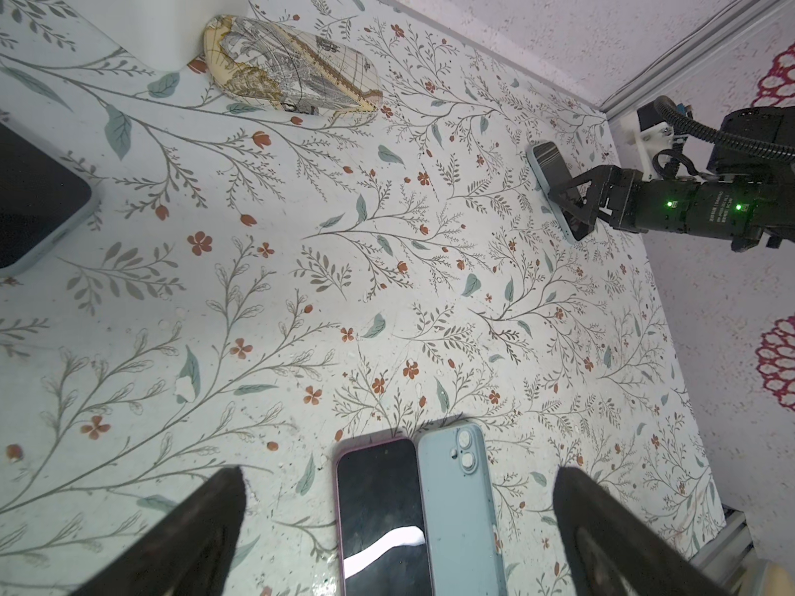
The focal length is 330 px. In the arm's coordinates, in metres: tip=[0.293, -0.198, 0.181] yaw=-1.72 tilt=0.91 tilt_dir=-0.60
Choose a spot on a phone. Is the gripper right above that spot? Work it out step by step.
Phone: at (383, 549)
Spot straight below the gripper: (284, 443)
Error right in the image ≈ 0.079 m
Error up in the image ≈ -0.072 m
Image right, in the arm's axes = (cos(yaw), sin(yaw)) = (cos(-1.72), sin(-1.72)) = (-0.149, -0.989)
Image up, in the arm's axes = (-sin(yaw), cos(yaw)) = (0.989, -0.149)
Move = error right × image right + error up × image up = 0.079 × (-0.149, -0.989) + (-0.072) × (0.989, -0.149) = (-0.083, -0.067) m
Target = tip + move = (0.293, -0.198) + (-0.083, -0.067) = (0.210, -0.265) m
Distance to move = √((-0.083)² + (-0.067)²) = 0.107 m
Lined up (within 0.02 m)? 0.107 ≥ 0.02, so no
